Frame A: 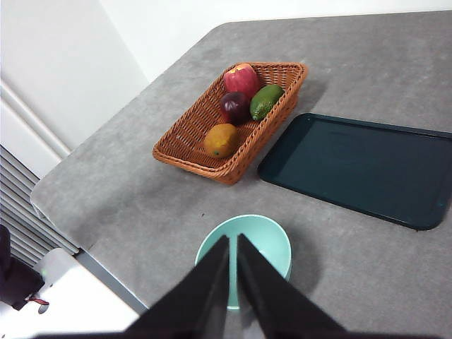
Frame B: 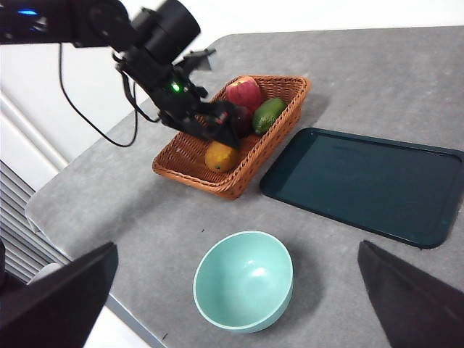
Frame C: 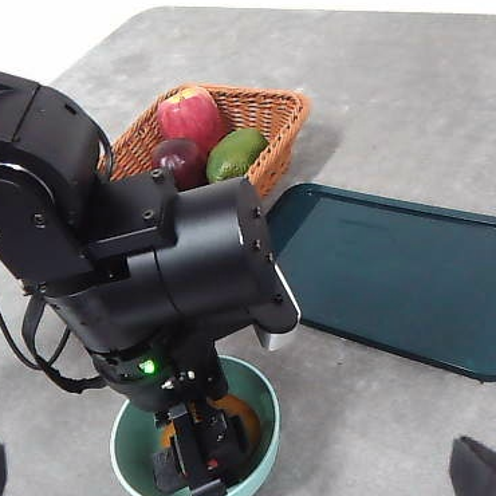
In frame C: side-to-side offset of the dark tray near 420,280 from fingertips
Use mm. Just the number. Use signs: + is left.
-162
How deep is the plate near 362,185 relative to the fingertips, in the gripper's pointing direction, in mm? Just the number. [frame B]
325
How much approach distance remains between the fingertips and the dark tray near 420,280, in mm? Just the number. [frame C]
381
